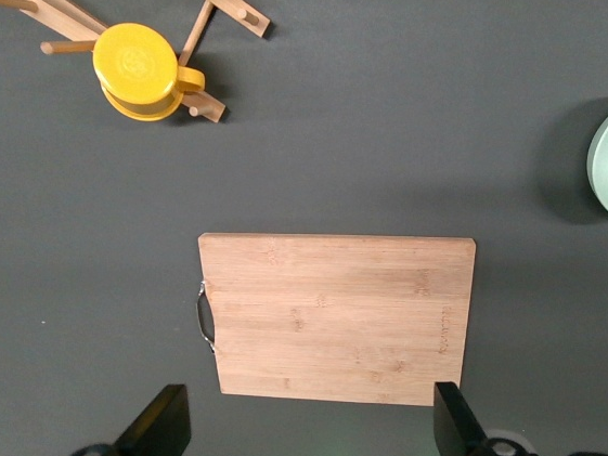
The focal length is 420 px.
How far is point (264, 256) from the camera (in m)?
0.512
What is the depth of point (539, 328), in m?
0.524
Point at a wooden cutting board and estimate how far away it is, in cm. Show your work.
Location: (336, 317)
Opposite edges: (212, 316), (468, 322)
Size in the image = sqrt((468 - 212)^2 + (322 - 316)^2) = 256 px
Physical size: about 32.8 cm
Depth = focal length * physical size / size in the image = 420 * 32.8 / 256 = 53.8 cm
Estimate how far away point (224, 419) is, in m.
0.629
